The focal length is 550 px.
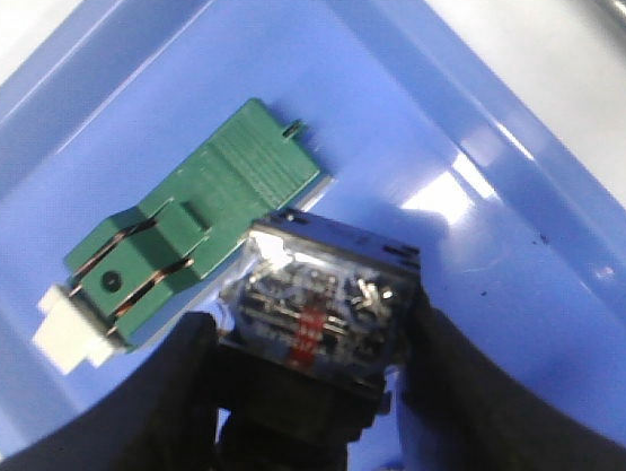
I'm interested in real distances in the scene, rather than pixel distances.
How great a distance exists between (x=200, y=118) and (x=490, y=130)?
0.131 m

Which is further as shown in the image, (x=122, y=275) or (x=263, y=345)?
(x=122, y=275)

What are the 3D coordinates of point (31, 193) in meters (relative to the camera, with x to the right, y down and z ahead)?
(-0.141, -0.021, 0.276)

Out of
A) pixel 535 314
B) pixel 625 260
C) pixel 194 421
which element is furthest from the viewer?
pixel 535 314

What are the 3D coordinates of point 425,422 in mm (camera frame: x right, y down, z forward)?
(20, 33, 101)

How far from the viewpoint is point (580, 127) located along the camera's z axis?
241mm

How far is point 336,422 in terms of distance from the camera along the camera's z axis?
0.346 feet

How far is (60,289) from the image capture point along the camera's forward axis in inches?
9.15

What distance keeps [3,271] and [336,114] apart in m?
0.185

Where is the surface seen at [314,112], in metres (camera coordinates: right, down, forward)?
(0.001, -0.057, 0.255)

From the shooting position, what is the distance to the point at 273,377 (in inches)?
4.27

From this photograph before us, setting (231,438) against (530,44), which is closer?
(231,438)

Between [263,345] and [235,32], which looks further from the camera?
[235,32]

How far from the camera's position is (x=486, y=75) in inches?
8.54

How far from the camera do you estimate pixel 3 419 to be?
0.842ft

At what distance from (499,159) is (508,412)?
0.549 ft

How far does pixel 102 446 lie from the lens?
0.069m

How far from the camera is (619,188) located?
23.9cm

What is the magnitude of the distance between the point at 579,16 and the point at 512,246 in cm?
10.3

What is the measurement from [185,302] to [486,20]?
0.183m

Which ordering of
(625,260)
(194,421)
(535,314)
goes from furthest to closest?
(535,314)
(625,260)
(194,421)

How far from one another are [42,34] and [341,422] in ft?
0.854

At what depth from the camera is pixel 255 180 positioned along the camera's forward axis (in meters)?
0.229
